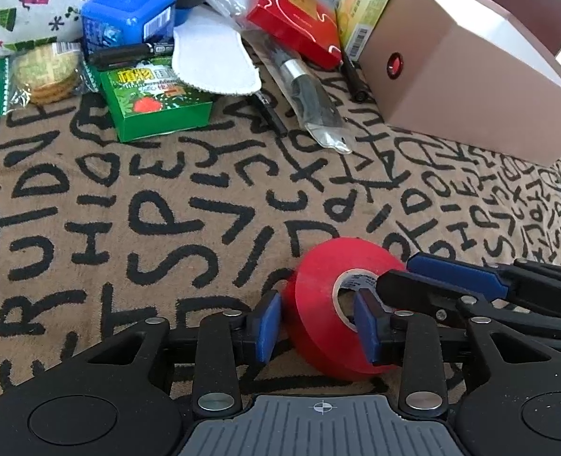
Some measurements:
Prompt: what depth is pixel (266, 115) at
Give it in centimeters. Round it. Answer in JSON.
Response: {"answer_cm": 24}

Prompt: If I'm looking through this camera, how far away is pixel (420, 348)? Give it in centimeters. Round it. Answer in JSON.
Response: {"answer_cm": 8}

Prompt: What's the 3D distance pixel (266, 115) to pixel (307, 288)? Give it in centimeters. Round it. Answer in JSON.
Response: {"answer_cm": 14}

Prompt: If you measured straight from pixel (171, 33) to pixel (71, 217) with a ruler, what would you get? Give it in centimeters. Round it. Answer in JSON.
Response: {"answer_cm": 16}

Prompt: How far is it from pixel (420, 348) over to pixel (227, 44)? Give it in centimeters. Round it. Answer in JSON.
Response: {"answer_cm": 25}

